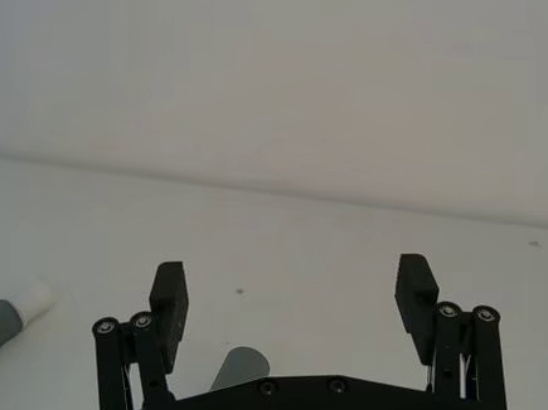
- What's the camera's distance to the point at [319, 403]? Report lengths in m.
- Looks like 0.110 meters.
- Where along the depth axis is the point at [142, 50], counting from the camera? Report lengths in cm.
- The point at [142, 50] sits about 47.6 centimeters away.
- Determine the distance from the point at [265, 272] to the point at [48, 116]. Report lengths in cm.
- approx 34.0 centimeters
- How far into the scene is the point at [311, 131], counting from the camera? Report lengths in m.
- The camera is 0.462 meters from the point at [311, 131].
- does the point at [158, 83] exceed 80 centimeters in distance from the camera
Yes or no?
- No.
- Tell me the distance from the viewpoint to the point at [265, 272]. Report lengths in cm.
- About 37.8 centimeters from the camera.
